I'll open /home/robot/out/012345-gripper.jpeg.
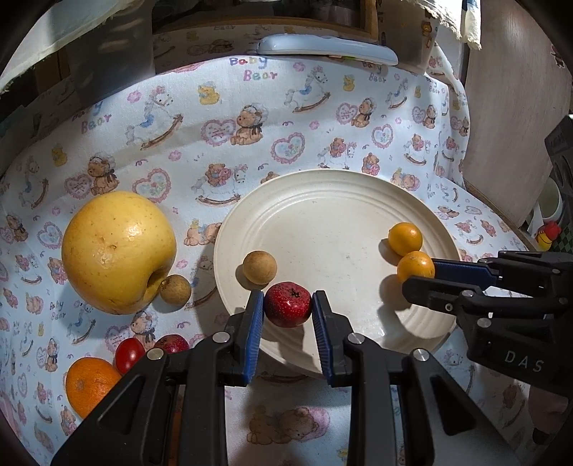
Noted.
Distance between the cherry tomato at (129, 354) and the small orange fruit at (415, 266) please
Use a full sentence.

The vector from the cherry tomato at (129, 354) to the small orange fruit at (415, 266) has a length of 20.0 centimeters.

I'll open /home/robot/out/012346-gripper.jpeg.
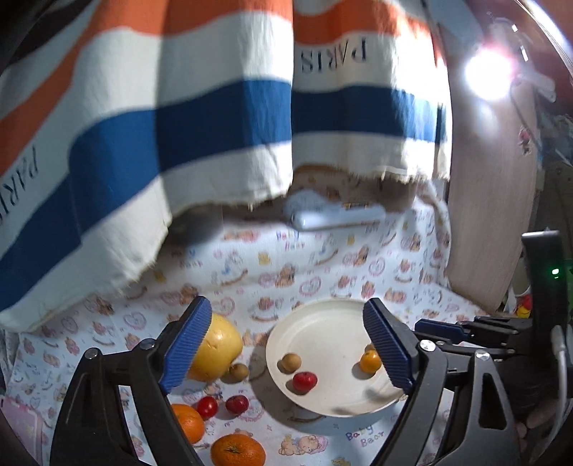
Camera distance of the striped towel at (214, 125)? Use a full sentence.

In camera coordinates, the striped towel at (214, 125) has a depth of 16.8 centimeters.

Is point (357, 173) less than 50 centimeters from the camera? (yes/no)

yes

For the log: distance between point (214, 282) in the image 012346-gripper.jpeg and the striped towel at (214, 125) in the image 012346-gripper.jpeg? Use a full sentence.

Point (214, 282) in the image 012346-gripper.jpeg and the striped towel at (214, 125) in the image 012346-gripper.jpeg are 18.1 centimeters apart.

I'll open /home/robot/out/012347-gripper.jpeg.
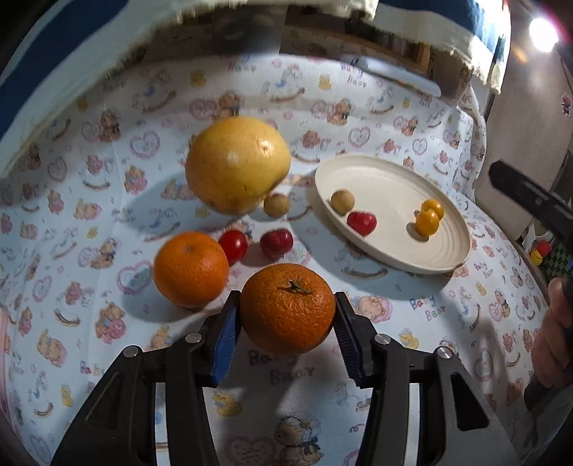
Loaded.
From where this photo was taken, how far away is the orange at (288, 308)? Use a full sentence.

The distance from the camera to the orange at (288, 308) is 9.3 centimeters.

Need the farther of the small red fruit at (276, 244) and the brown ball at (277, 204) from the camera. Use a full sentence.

Given the small red fruit at (276, 244) and the brown ball at (277, 204), the farther one from the lens is the brown ball.

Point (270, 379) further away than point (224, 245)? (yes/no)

no

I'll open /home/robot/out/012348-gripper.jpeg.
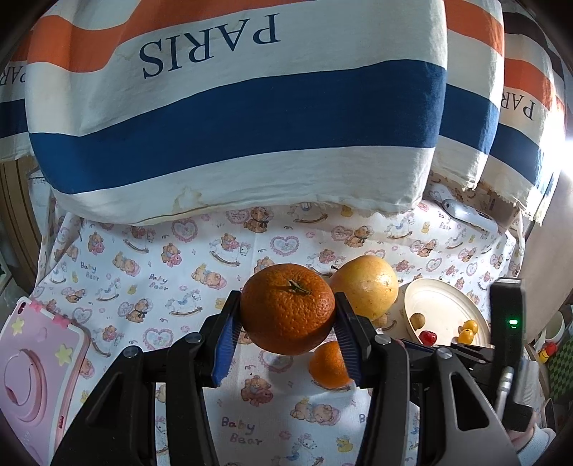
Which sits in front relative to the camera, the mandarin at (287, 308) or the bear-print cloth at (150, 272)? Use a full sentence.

The mandarin at (287, 308) and the bear-print cloth at (150, 272) differ in depth, and the closer of them is the mandarin.

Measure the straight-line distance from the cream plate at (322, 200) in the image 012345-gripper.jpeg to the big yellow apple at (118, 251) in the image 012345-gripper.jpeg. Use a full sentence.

Measured in 3D, the distance from the cream plate at (322, 200) in the image 012345-gripper.jpeg to the big yellow apple at (118, 251) in the image 012345-gripper.jpeg is 17.9 centimeters.

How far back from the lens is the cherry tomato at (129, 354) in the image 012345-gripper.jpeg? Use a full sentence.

The z-distance from the camera to the cherry tomato at (129, 354) in the image 012345-gripper.jpeg is 10.3 centimeters.

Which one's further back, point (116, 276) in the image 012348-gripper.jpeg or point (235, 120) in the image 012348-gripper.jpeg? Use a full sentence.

Of point (116, 276) in the image 012348-gripper.jpeg and point (235, 120) in the image 012348-gripper.jpeg, the one with the larger depth is point (116, 276) in the image 012348-gripper.jpeg.

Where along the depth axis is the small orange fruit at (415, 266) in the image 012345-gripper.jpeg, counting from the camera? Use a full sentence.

The small orange fruit at (415, 266) in the image 012345-gripper.jpeg lies at roughly 12.7 centimeters from the camera.

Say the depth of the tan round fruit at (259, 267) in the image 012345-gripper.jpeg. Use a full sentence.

The camera is separated from the tan round fruit at (259, 267) in the image 012345-gripper.jpeg by 14.5 centimeters.

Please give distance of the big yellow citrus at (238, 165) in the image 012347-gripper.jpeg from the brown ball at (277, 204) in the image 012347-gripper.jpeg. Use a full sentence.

The distance from the big yellow citrus at (238, 165) in the image 012347-gripper.jpeg to the brown ball at (277, 204) in the image 012347-gripper.jpeg is 5.9 centimeters.

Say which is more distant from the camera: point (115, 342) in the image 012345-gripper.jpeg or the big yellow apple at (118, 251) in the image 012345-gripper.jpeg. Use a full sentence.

Looking at point (115, 342) in the image 012345-gripper.jpeg and the big yellow apple at (118, 251) in the image 012345-gripper.jpeg, the one further back is point (115, 342) in the image 012345-gripper.jpeg.

